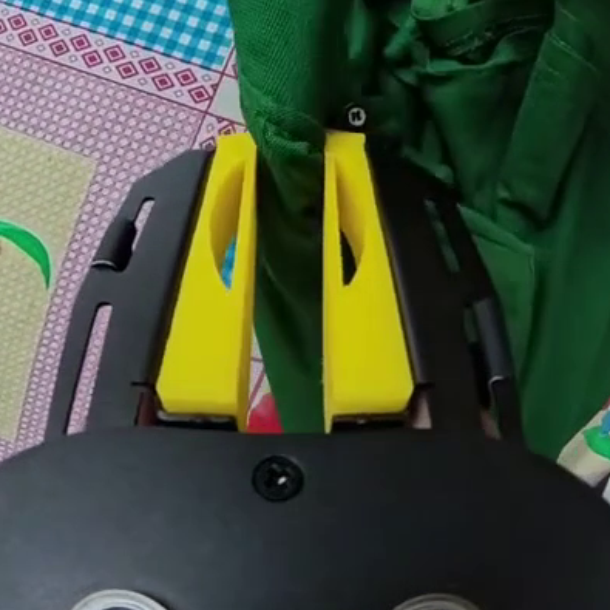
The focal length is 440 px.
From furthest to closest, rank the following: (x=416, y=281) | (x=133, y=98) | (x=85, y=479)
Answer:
(x=133, y=98)
(x=416, y=281)
(x=85, y=479)

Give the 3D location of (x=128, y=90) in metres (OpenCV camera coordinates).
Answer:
(-0.085, -0.096, 0.176)

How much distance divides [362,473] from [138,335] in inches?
1.72

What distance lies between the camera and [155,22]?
0.167 meters

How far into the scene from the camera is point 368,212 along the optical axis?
96 millimetres

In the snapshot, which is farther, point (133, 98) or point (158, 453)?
point (133, 98)

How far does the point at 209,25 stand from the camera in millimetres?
172

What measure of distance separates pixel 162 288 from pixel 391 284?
0.044 metres

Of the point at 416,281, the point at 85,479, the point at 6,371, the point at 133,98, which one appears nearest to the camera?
the point at 85,479

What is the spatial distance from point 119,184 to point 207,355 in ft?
0.495

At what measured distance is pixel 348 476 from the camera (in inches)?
2.29

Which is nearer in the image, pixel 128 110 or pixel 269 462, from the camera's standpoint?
pixel 269 462

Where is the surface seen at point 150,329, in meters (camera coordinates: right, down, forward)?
(-0.027, 0.005, 0.076)

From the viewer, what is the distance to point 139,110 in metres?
0.181

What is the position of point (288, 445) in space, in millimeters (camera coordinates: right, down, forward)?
(-2, 20, 61)

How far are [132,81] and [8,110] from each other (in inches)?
2.62

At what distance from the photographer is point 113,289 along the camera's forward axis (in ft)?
0.265

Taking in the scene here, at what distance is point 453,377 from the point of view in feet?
0.245

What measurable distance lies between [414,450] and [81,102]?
0.658ft

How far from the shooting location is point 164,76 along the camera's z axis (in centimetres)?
17.8

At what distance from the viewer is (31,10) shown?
0.494 feet
